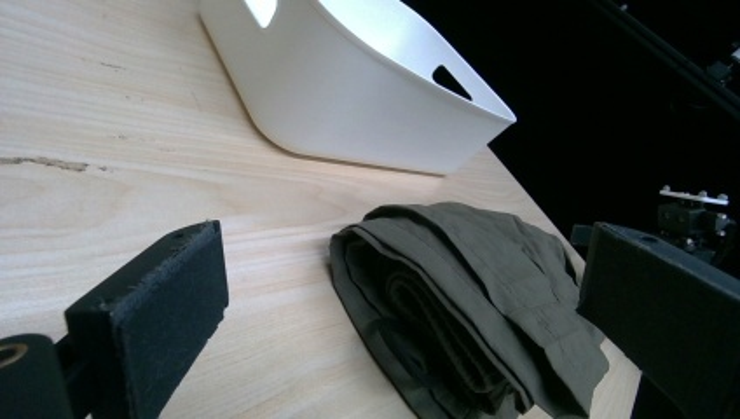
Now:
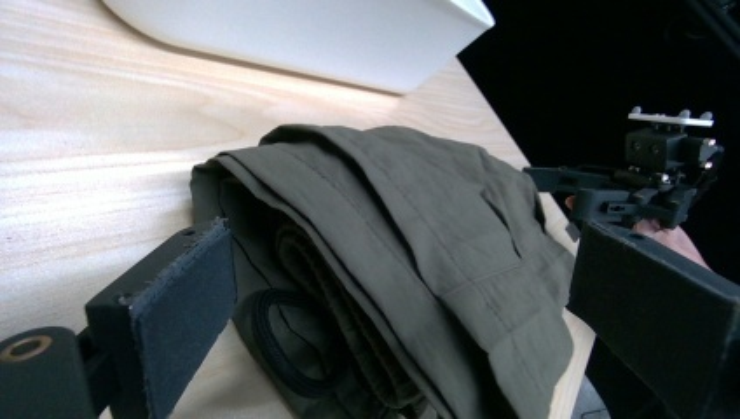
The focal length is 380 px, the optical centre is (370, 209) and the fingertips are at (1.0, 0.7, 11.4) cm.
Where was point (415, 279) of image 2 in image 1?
[488, 304]
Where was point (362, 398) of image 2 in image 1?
[451, 400]
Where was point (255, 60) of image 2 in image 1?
[345, 159]
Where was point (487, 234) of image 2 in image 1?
[532, 277]
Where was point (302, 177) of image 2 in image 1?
[407, 239]
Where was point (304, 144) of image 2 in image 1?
[400, 217]
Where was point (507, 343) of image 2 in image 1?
[556, 346]
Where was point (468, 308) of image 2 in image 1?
[526, 322]
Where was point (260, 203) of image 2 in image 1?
[382, 257]
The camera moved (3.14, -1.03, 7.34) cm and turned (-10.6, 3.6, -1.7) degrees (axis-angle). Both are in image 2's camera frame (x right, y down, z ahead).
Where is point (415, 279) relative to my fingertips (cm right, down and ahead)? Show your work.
Match in image 1: (488, 304)
Lens distortion: small
With the camera's turn undone = (488, 304) rotated by (10.6, -3.6, 1.7) degrees = (458, 234)
Parallax in y = 234 − 279 = -45 px
Pixels from centre = 234 − 209 = 25 px
Depth = (focal length × move down − pixels from centre × move ahead) / parallax = (380 × (-1.03) − 25 × 7.34) / (-45) = (-391.4 − 183.5) / (-45) = -574.9 / (-45) = 12.8 cm
Right of the camera = (x − centre x) × depth / focal length = (415 − 370) × 12.8 / 380 = 1.5 cm
Down from the camera = (y − centre y) × depth / focal length = (279 − 209) × 12.8 / 380 = 2.4 cm
Offset = (right, down, depth) − fingertips = (1.5, 2.4, 12.8) − (1.0, 0.7, 11.4) = (0.5, 1.7, 1.4) cm
Between the fingers? no
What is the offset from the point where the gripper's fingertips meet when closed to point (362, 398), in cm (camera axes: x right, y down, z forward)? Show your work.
Match in image 1: (451, 400)
Lens distortion: small
With the camera's turn undone = (451, 400) rotated by (10.6, -3.6, 1.7) degrees = (417, 319)
Parallax in y = 319 − 398 = -79 px
Pixels from centre = 319 − 209 = 110 px
Depth = (focal length × move down − pixels from centre × move ahead) / parallax = (380 × (-1.03) − 110 × 7.34) / (-79) = (-391.4 − 807.4) / (-79) = -1198.8 / (-79) = 15.2 cm
Right of the camera = (x − centre x) × depth / focal length = (362 − 370) × 15.2 / 380 = -0.3 cm
Down from the camera = (y − centre y) × depth / focal length = (398 − 209) × 15.2 / 380 = 7.6 cm
Offset = (right, down, depth) − fingertips = (-0.3, 7.6, 15.2) − (1.0, 0.7, 11.4) = (-1.3, 6.9, 3.8) cm
Between the fingers? no
